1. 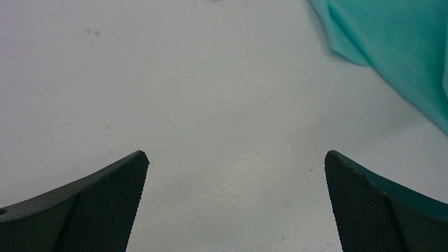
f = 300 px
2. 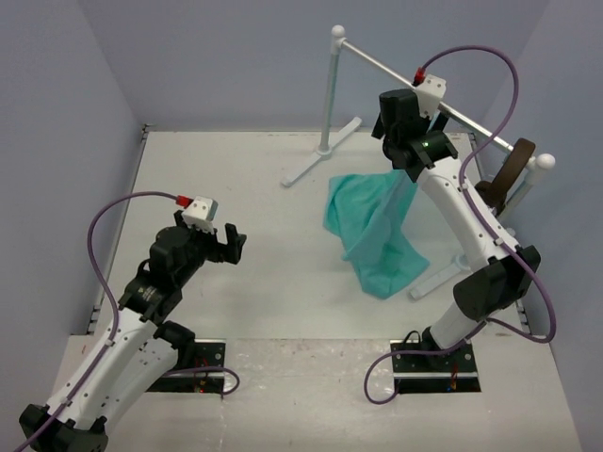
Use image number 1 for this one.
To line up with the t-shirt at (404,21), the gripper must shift right.
